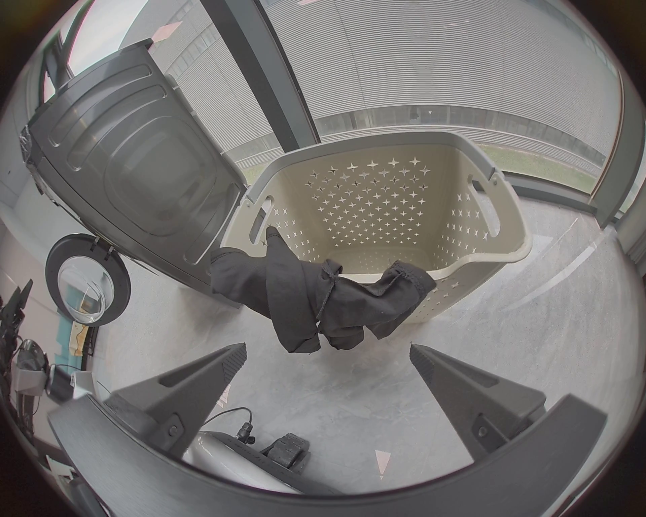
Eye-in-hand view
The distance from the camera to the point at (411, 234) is 443 millimetres.
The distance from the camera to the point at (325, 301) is 169 millimetres.
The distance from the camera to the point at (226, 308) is 628 millimetres.
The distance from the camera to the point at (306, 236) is 462 millimetres.
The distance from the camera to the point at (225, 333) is 573 millimetres.
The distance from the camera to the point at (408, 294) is 146 millimetres.
